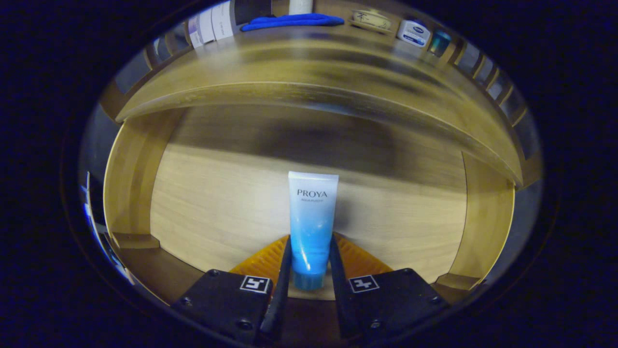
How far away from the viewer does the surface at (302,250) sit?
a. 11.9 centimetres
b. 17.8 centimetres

a. 11.9 centimetres

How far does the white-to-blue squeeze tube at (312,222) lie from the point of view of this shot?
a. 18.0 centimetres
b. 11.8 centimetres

b. 11.8 centimetres

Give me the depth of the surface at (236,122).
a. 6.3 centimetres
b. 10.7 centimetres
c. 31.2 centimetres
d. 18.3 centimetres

d. 18.3 centimetres

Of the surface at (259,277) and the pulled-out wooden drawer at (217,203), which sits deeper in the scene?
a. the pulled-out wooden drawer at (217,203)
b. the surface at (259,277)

a. the pulled-out wooden drawer at (217,203)

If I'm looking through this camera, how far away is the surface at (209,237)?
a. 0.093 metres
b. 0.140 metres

b. 0.140 metres

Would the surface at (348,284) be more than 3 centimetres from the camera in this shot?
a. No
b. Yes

b. Yes

